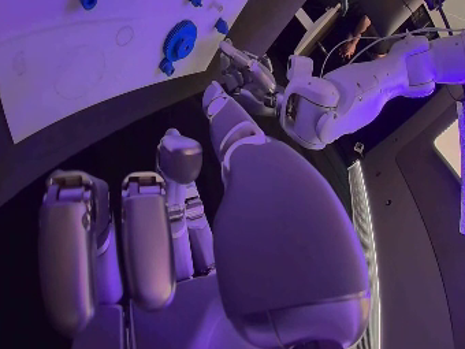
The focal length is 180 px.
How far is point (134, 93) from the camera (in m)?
0.277
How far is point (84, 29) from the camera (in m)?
0.125
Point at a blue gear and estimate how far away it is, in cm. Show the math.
Location: (179, 43)
Edge pixels: (161, 69), (192, 24)
Size in pixels = sqrt((192 - 161)^2 + (69 - 24)^2) = 55 px
True size ≈ 7.4 cm
Depth = focal length * true size / size in pixels = 180 * 7.4 / 55 = 24.2 cm
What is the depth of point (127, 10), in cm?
14.4
